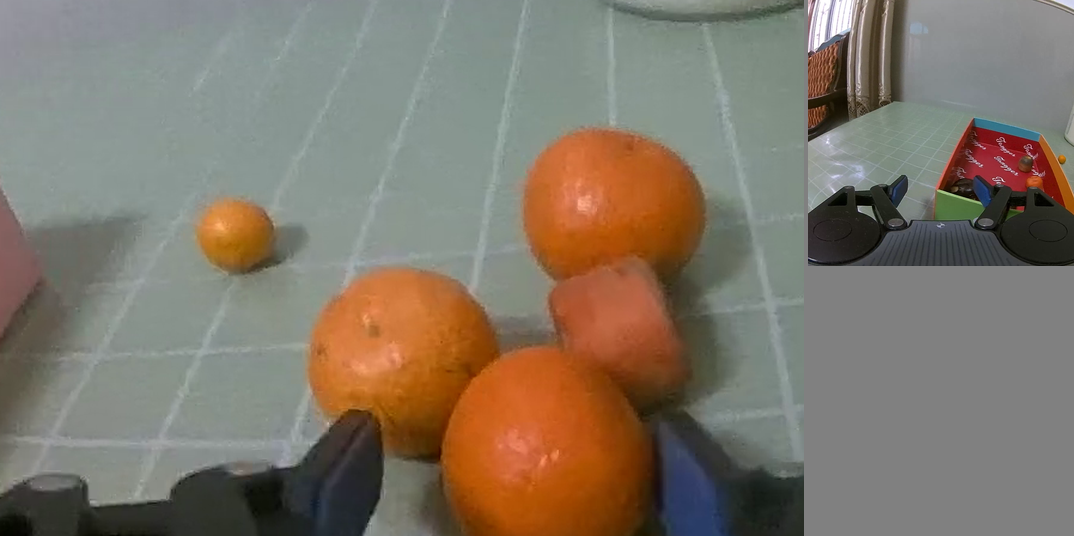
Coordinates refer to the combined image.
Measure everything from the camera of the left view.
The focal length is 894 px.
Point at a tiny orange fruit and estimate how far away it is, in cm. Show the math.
Position in the image: (236, 235)
Endpoints: (236, 199), (236, 274)
Span in pixels = 274 - 199 = 75 px
Actual span ≈ 2.2 cm
Depth = focal length · actual span / span in pixels = 894 · 2.2 / 75 = 26.2 cm
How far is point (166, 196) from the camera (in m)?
0.309
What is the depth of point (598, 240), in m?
0.194
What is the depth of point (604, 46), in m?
0.341
